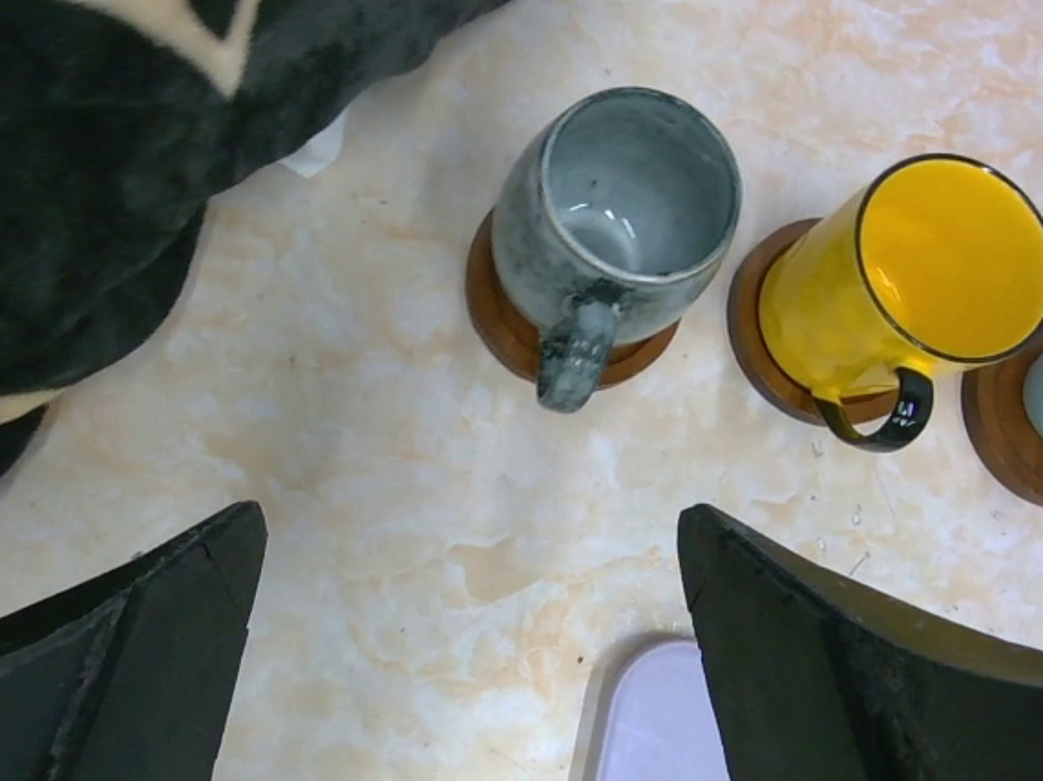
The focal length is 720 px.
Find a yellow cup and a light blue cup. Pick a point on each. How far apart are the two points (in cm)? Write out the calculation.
Yellow cup: pixel (916, 285), depth: about 33.4 cm
Light blue cup: pixel (614, 219), depth: about 34.3 cm
Gap across the image: about 14.5 cm
Depth gap = 34.3 - 33.4 = 0.9 cm
Total distance = sqrt(gap across the image^2 + depth gap^2) = sqrt(14.5^2 + 0.9^2) = 14.5 cm
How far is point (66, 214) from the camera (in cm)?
20.6
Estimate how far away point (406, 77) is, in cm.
36.3
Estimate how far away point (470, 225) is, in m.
0.355
